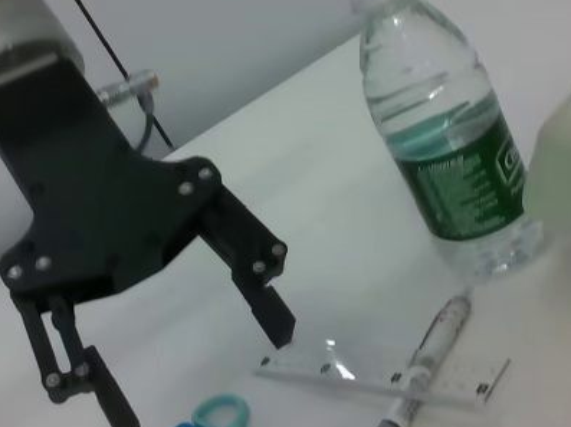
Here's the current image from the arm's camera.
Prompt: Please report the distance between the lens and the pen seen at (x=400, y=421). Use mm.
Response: 401 mm

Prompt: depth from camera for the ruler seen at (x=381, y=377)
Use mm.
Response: 430 mm

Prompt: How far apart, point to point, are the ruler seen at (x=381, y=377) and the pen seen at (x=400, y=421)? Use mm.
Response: 33 mm

